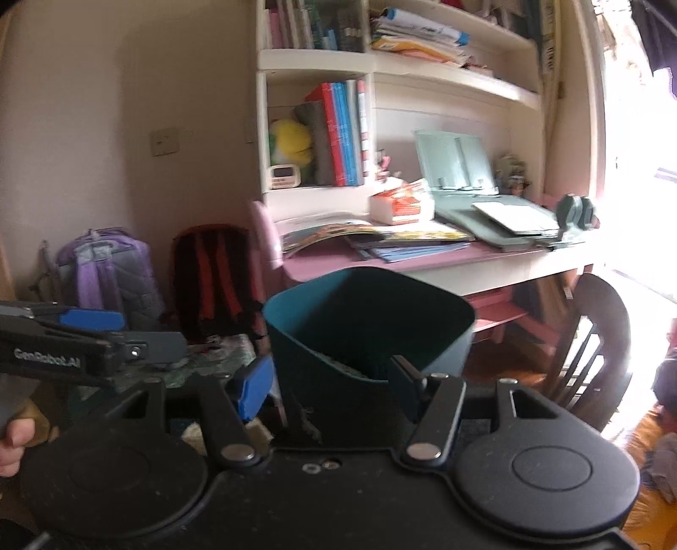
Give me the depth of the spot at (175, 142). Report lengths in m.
0.806 m
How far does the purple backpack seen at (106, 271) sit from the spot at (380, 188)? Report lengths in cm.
79.1 cm
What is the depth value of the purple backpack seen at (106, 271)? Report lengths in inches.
26.8 in
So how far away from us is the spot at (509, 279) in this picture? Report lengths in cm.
64.0 cm
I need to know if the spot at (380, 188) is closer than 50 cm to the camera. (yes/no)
No
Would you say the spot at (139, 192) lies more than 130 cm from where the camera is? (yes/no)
No
